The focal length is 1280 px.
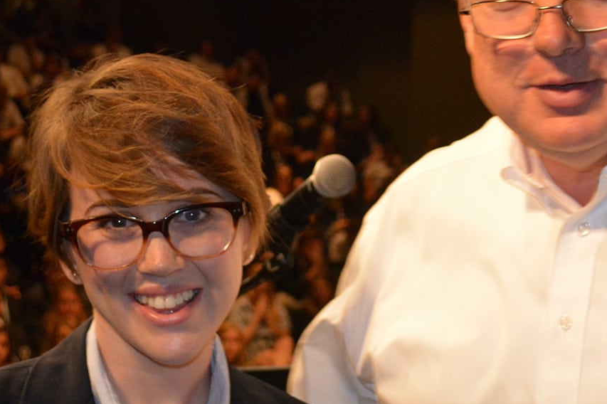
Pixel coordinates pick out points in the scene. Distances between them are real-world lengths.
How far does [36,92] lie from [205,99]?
0.47 metres

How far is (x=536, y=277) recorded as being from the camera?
1.75m

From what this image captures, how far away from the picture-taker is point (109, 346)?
5.72 feet

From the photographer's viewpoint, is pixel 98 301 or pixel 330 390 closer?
pixel 98 301

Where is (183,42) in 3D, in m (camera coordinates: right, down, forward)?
(-1.49, -2.01, 16.53)

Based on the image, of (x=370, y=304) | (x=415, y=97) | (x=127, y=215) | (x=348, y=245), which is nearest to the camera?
(x=127, y=215)

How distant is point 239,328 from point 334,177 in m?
5.77

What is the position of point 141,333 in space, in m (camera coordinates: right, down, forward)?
(-0.20, 0.17, 1.65)

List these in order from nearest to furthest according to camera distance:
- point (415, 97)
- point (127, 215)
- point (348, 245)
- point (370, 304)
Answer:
point (127, 215), point (370, 304), point (348, 245), point (415, 97)

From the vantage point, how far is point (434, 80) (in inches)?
562

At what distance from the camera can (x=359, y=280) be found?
1975 millimetres

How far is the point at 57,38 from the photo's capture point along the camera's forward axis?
15.4 meters

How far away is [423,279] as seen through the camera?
187 centimetres

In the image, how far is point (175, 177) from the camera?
1662 millimetres

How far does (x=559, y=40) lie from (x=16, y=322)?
6718 millimetres

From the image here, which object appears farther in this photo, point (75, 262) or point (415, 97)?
point (415, 97)

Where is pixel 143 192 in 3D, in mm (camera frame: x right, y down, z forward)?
(-198, -11, 1632)

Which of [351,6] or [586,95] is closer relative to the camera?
[586,95]

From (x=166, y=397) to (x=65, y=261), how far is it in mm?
224

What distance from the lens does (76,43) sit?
50.0 ft

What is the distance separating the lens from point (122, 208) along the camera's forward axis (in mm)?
1652

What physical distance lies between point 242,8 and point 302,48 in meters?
1.10

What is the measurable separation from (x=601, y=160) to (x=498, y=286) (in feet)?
0.75
